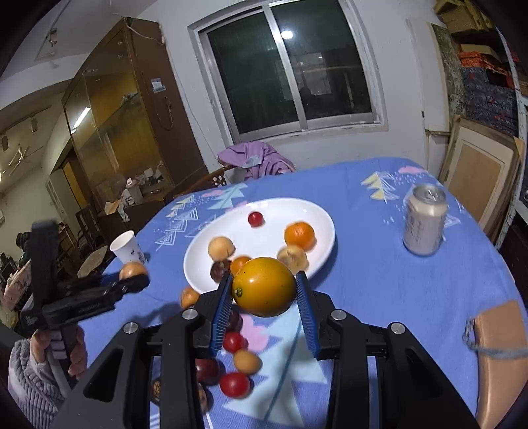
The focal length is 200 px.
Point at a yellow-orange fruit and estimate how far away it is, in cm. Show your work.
Location: (264, 286)
Edge pixels: (245, 310), (284, 265)
Size in pixels = sqrt((284 - 245)**2 + (310 - 265)**2) = 60 px
Real size ~ 3.4 cm
Depth = focal length * real size / size in pixels = 200 * 3.4 / 60 = 11.3 cm
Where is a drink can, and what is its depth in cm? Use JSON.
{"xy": [424, 219], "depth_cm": 20.5}
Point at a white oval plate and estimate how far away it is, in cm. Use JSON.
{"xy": [277, 211], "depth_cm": 41.6}
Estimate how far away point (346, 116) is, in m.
1.194
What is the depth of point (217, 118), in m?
1.326
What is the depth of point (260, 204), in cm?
43.4
